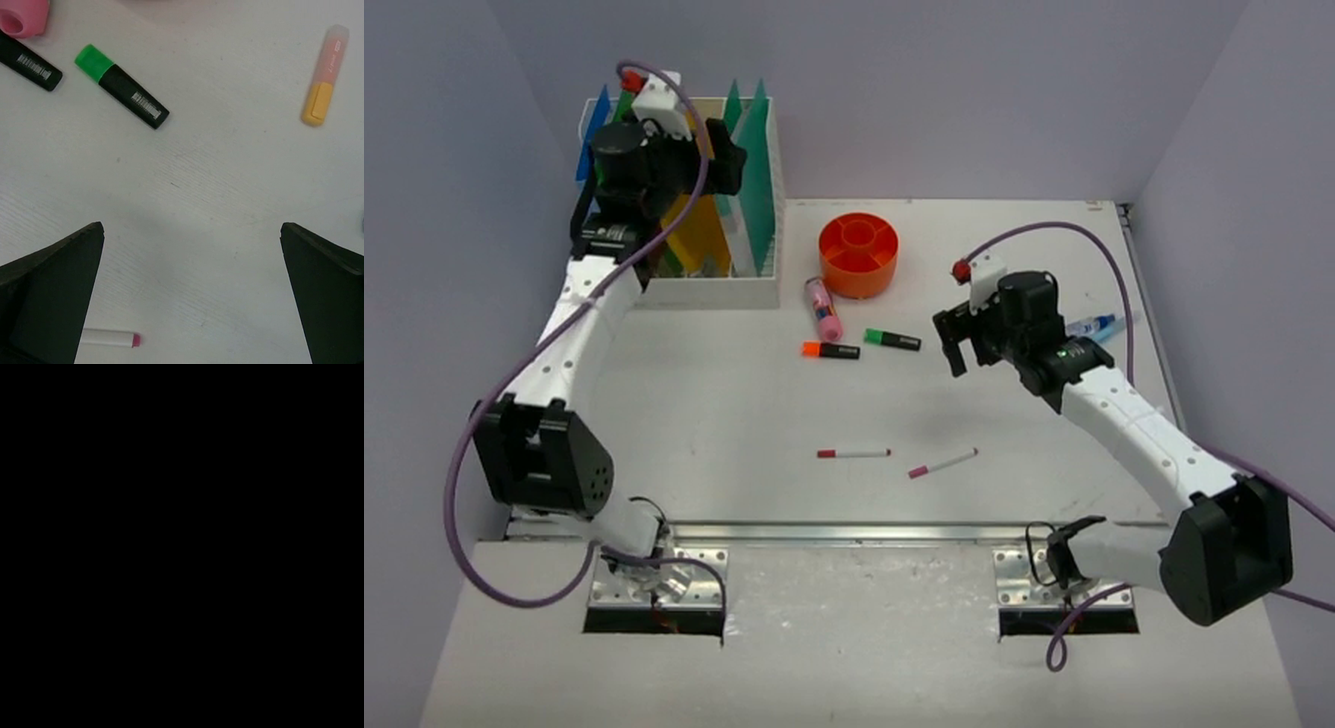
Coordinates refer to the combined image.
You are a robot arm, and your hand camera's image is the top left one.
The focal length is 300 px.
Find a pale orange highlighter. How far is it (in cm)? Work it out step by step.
Position in the image: (324, 75)
Endpoints: (313, 72), (336, 78)
Span in pixels = sqrt((336 - 313)**2 + (78 - 72)**2) = 24 px
Physical span ~ 2.5 cm
Depth = focal length * physical span / span in pixels = 300 * 2.5 / 24 = 31.2 cm
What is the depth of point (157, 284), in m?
0.30
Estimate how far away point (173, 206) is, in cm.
30.7
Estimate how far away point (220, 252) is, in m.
0.31
